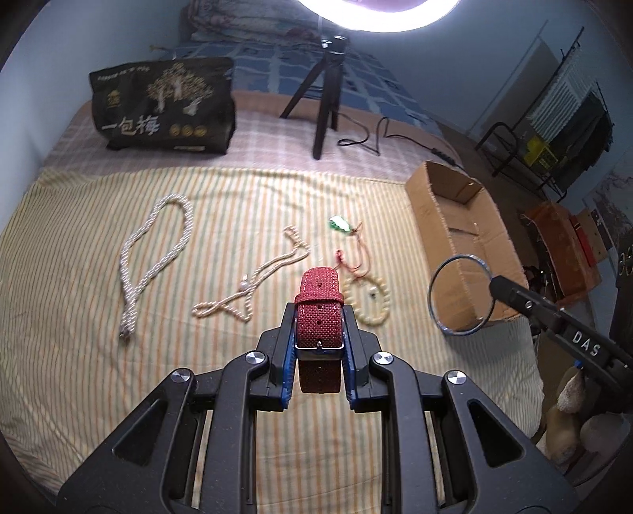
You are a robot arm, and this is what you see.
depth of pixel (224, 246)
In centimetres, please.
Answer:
~25.0 centimetres
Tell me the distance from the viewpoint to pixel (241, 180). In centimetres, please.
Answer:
~30.1 centimetres
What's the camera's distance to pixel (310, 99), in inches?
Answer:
~20.2 inches
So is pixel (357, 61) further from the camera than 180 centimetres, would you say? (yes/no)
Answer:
no
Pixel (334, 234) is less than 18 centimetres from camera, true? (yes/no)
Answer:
no
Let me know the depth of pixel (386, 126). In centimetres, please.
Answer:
~50.9 centimetres
